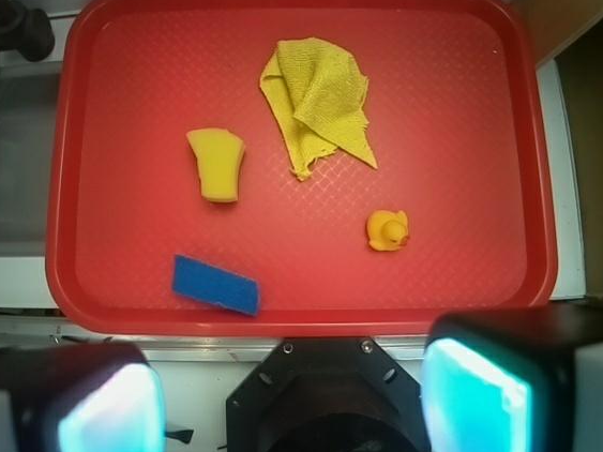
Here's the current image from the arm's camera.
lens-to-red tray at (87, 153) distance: 28.9 cm
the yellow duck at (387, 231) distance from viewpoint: 26.7 cm
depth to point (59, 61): 29.9 cm
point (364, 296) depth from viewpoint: 28.6 cm
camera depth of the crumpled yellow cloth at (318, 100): 26.8 cm
